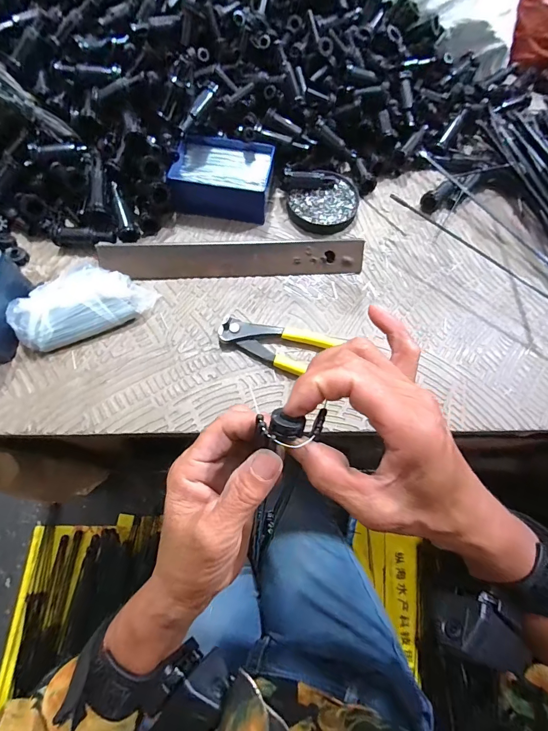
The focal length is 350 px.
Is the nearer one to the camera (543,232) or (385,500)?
(385,500)

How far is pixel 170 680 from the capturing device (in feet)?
0.757

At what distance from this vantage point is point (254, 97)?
16.18 inches

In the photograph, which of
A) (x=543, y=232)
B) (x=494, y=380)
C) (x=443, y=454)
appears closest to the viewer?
(x=443, y=454)

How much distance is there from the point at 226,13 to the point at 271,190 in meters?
0.183

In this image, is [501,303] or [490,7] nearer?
[501,303]

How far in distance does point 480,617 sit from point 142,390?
30.9 centimetres

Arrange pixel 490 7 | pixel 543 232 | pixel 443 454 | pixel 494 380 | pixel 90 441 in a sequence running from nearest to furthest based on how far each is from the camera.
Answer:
pixel 443 454, pixel 494 380, pixel 543 232, pixel 490 7, pixel 90 441

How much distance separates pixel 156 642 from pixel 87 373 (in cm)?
23.7

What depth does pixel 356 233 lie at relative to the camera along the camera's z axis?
425 millimetres

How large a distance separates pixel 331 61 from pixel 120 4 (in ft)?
0.800

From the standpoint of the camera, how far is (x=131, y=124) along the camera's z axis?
1.245ft

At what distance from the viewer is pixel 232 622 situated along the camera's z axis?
0.443 meters

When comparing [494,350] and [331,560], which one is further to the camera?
[331,560]

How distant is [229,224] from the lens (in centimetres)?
42.7

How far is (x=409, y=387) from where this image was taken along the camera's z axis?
0.593 feet

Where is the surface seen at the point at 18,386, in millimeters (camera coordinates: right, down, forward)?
(-247, 20, 342)

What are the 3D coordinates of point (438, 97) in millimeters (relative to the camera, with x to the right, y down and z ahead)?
(216, -352, 466)

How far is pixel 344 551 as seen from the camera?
18.86 inches

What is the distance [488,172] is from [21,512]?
1.311 metres

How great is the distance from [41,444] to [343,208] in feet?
1.986

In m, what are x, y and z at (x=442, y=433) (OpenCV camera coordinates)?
(0.077, 0.031, 0.162)

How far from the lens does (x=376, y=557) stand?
980mm
